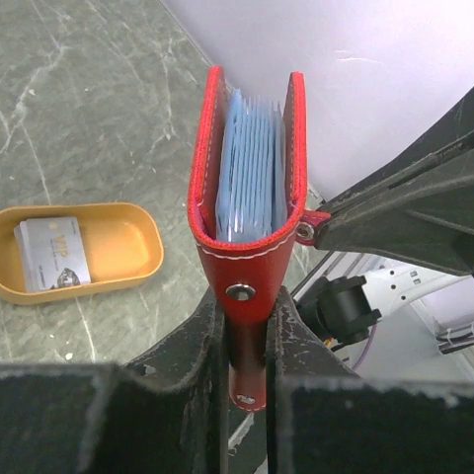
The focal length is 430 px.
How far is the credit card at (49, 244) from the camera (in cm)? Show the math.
Actual size ≈ 8.3 cm
Endpoints: (44, 218), (59, 288)
Size in pixels = sqrt((59 - 44)^2 + (288 - 218)^2) = 72 px
Depth = focal length * actual size / size in pixels = 430 * 8.3 / 72 = 49.6 cm
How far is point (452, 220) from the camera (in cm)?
17.1
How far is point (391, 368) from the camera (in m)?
0.752
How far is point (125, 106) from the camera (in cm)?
65.7
